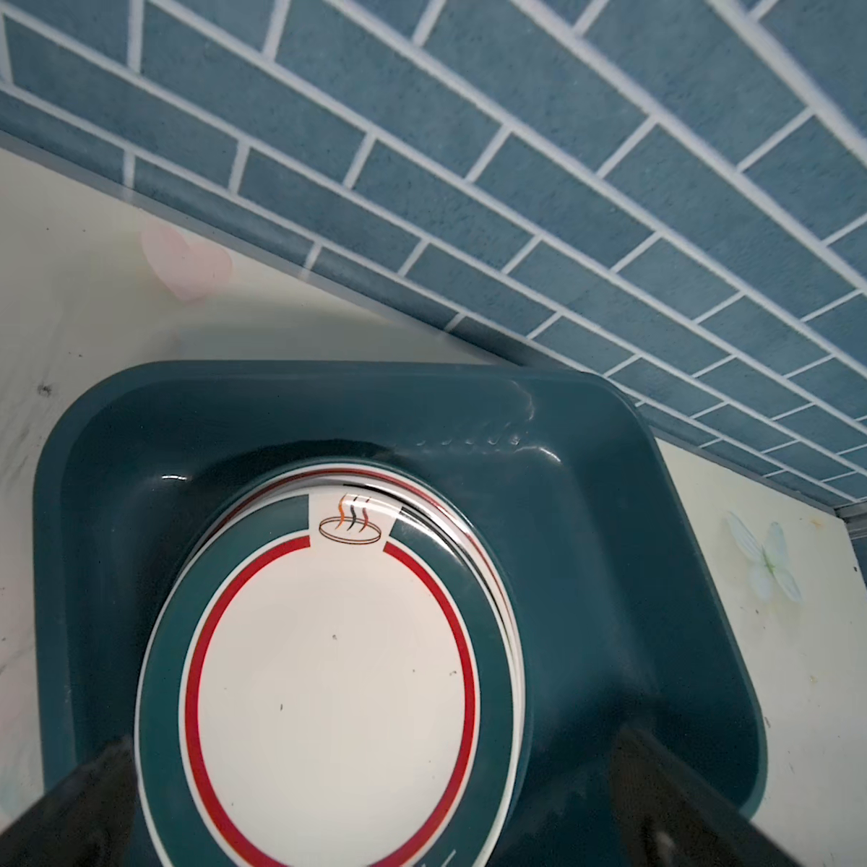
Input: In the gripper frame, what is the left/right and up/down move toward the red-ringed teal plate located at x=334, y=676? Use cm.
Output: 1.6 centimeters to the left, 10.1 centimeters down
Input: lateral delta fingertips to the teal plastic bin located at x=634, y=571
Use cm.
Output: 18.8 centimeters to the right
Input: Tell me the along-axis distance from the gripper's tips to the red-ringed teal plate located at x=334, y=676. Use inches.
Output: roughly 4.3 inches
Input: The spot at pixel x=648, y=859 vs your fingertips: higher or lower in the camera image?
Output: lower
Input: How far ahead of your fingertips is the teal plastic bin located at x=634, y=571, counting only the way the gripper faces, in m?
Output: roughly 0.211 meters
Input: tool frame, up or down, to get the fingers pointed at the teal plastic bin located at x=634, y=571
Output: down
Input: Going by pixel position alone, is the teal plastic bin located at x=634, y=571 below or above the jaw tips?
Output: above
